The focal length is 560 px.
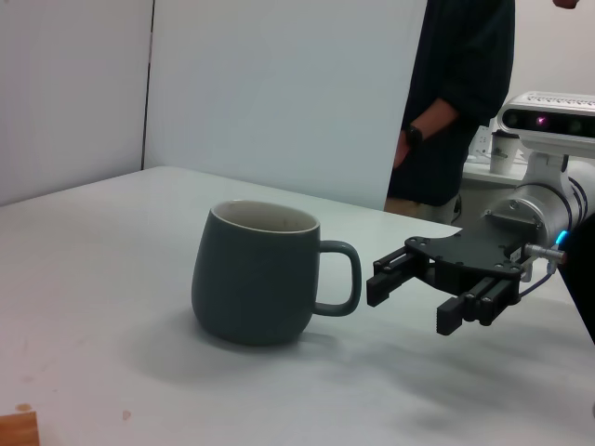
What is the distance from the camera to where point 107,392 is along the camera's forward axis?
333mm

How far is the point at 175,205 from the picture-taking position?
2.387 feet

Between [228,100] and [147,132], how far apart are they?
0.481 ft

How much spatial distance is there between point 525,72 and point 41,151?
172.4 centimetres

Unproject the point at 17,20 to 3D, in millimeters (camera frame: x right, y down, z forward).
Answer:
(-280, -209, 584)

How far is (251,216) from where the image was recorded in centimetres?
43.9

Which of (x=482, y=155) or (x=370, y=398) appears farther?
(x=482, y=155)

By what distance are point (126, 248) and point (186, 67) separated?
0.40 m

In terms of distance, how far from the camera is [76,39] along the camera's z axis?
0.68 metres

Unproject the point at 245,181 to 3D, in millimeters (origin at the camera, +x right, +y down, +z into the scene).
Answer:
(-72, -70, 899)

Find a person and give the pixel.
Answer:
(456,103)

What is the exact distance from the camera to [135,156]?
2.876 feet

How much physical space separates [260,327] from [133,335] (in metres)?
0.09

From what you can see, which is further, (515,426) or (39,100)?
(39,100)

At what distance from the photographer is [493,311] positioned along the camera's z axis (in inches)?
13.44

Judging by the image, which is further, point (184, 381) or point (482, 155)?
point (482, 155)

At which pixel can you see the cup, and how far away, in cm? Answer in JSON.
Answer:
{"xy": [256, 273], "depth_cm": 38.7}

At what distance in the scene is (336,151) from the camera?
0.85 meters

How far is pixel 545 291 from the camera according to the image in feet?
1.99
